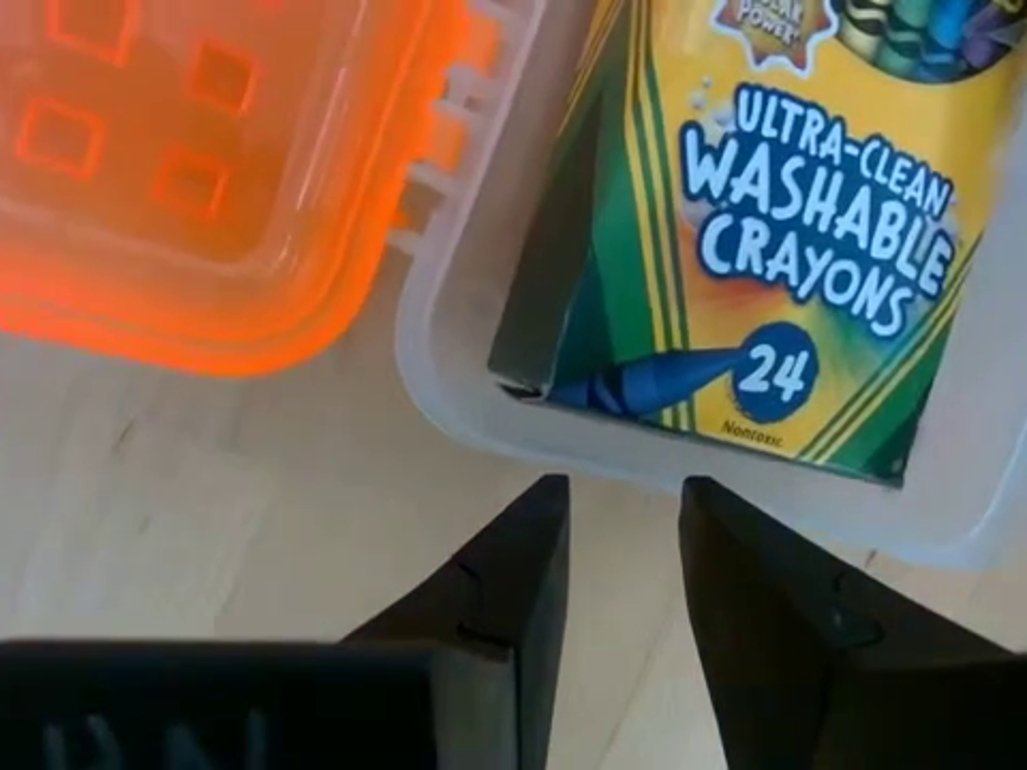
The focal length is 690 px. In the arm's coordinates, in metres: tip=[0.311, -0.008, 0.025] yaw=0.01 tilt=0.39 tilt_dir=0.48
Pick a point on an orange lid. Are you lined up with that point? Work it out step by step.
Orange lid: pixel (144, 152)
Spot straight below the gripper: (553, 457)
Error right in the image ≈ -0.067 m
Error up in the image ≈ 0.056 m
Image right, in the arm's axes = (cos(yaw), sin(yaw)) = (cos(0.01), sin(0.01)) = (1.000, 0.010)
Image up, in the arm's axes = (-sin(yaw), cos(yaw)) = (-0.010, 1.000)
Move = error right · image right + error up · image up = -0.067 · (1.000, 0.010) + 0.056 · (-0.010, 1.000) = (-0.068, 0.055) m
New position = tip + move = (0.311, -0.008) + (-0.068, 0.055) = (0.243, 0.047) m
Distance to move = √((-0.068)² + 0.055²) = 0.087 m
Lined up (within 0.02 m)? 0.087 ≥ 0.02, so no
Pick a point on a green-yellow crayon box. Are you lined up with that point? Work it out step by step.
Green-yellow crayon box: pixel (773, 180)
Spot straight below the gripper: (553, 457)
Error right in the image ≈ 0.016 m
Error up in the image ≈ 0.050 m
Image right, in the arm's axes = (cos(yaw), sin(yaw)) = (cos(0.01), sin(0.01)) = (1.000, 0.010)
Image up, in the arm's axes = (-sin(yaw), cos(yaw)) = (-0.010, 1.000)
Move = error right · image right + error up · image up = 0.016 · (1.000, 0.010) + 0.050 · (-0.010, 1.000) = (0.015, 0.050) m
New position = tip + move = (0.311, -0.008) + (0.015, 0.050) = (0.326, 0.042) m
Distance to move = √(0.015² + 0.050²) = 0.052 m
Lined up (within 0.02 m)? 0.052 ≥ 0.02, so no
